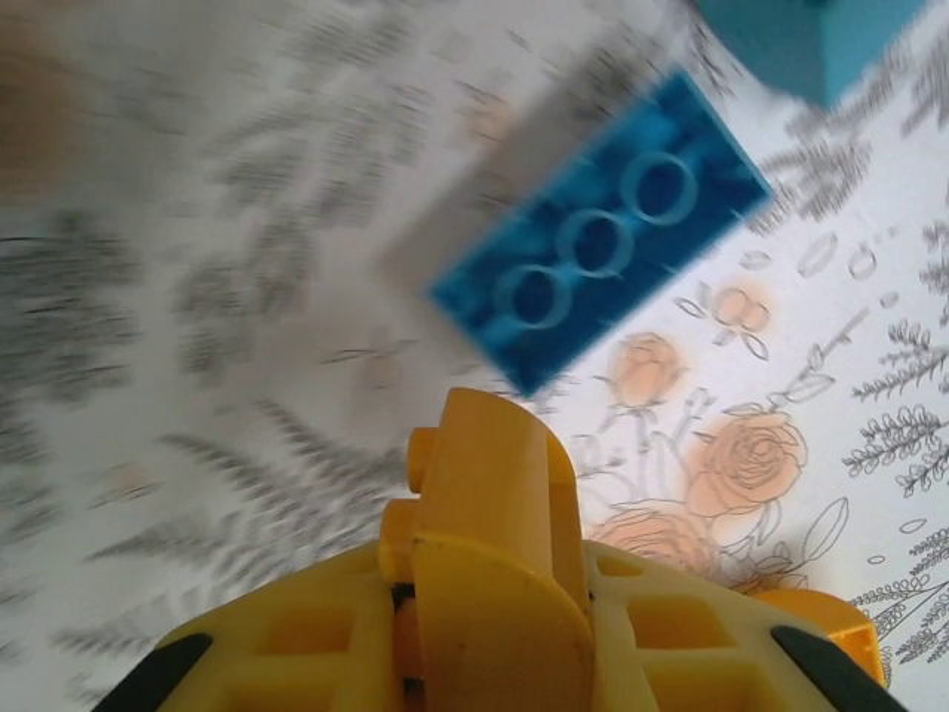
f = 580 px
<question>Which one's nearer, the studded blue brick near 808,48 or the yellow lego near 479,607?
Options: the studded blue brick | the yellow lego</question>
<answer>the yellow lego</answer>
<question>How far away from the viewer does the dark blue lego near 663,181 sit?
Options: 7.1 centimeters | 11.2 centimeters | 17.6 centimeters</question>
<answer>11.2 centimeters</answer>
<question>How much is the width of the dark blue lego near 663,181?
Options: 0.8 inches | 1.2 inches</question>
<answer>1.2 inches</answer>
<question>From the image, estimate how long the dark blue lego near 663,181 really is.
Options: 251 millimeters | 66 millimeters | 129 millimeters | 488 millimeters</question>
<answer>66 millimeters</answer>
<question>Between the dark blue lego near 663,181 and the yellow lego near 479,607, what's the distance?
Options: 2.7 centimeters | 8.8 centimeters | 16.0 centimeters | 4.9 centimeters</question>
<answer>8.8 centimeters</answer>
